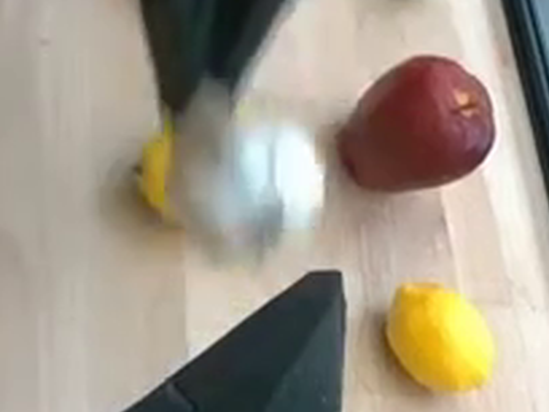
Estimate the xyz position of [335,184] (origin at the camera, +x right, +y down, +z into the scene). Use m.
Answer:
(0.037, -0.013, 0.518)

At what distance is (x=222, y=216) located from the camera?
0.255 metres

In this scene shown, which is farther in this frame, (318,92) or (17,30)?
(318,92)

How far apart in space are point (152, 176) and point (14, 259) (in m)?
0.069

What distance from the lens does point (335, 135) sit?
533mm

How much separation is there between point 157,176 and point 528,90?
14.33 inches

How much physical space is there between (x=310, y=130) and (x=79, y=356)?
19.9 centimetres

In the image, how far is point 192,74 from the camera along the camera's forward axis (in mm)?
275

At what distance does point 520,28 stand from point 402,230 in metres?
0.253

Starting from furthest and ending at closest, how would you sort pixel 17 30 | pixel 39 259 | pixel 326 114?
pixel 326 114 → pixel 17 30 → pixel 39 259

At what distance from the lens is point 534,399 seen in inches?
21.25

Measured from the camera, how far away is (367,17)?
1.951 feet

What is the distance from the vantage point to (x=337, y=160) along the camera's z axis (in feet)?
1.727

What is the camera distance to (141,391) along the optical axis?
0.403m

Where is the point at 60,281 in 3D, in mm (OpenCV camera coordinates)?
(-92, 32, 402)

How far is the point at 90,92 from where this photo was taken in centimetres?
44.8

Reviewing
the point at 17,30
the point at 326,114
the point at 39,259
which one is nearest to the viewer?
the point at 39,259

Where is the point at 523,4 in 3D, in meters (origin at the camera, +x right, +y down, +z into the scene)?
(0.206, -0.167, 0.693)

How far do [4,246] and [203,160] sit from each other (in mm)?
173

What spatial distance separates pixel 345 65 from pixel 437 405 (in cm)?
22.0

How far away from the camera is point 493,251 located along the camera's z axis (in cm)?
57.4

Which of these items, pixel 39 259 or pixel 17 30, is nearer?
pixel 39 259
